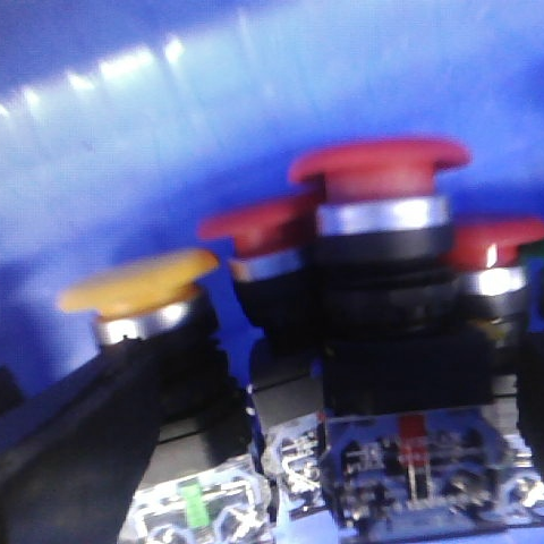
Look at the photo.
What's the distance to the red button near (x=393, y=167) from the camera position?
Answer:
Roughly 0.108 m.
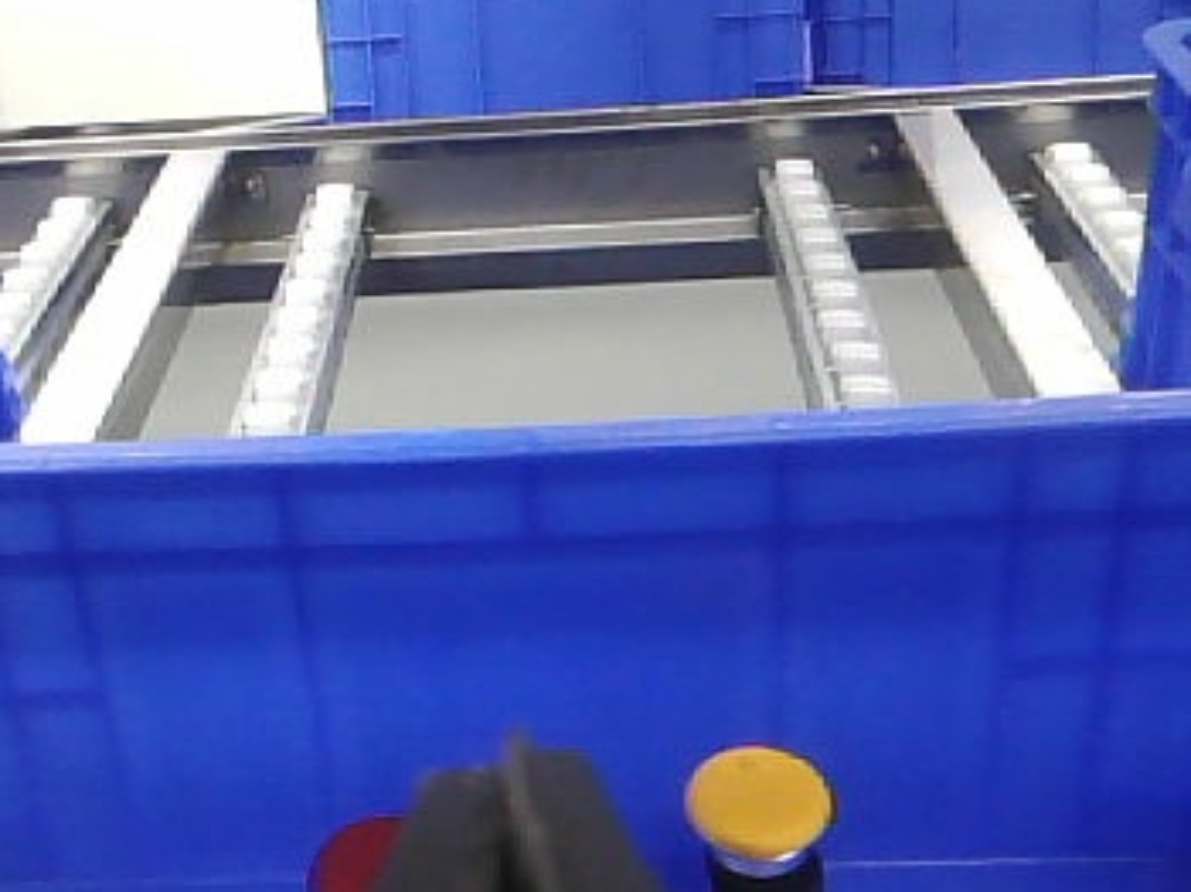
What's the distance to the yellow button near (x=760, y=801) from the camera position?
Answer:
Roughly 0.442 m.
